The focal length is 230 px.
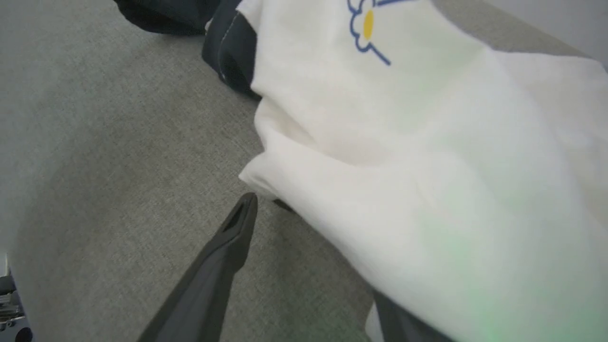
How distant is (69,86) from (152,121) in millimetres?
87

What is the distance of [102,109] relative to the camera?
15.3 cm

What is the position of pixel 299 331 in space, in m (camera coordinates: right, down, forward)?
(-0.001, 0.068, 0.098)

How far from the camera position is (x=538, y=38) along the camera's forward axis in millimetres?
183

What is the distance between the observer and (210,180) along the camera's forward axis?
0.127 metres

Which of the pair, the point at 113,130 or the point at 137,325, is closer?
the point at 137,325

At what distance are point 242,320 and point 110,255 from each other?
78mm

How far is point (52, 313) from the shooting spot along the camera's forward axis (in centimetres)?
10.9

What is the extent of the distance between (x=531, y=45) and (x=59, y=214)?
0.351 metres

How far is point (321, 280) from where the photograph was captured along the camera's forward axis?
0.105 metres

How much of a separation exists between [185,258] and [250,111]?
0.087m

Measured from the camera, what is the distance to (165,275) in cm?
11.2

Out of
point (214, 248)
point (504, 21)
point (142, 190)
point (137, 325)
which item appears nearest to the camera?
point (214, 248)

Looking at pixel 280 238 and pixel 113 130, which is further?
pixel 113 130

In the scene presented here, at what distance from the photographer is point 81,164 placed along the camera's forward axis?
5.53 inches

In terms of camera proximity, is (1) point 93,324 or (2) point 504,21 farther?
(2) point 504,21

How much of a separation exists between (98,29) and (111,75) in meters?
0.062

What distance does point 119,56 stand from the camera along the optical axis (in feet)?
0.551

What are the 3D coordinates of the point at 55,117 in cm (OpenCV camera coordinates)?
(-17.3, -3.7, 15.6)

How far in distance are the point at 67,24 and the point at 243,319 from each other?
283 millimetres

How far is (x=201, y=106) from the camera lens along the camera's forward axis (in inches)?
5.70

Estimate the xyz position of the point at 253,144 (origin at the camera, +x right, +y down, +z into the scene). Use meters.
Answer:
(-0.028, -0.015, 0.132)

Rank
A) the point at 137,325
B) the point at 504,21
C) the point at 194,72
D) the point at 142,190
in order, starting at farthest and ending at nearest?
the point at 504,21, the point at 194,72, the point at 142,190, the point at 137,325
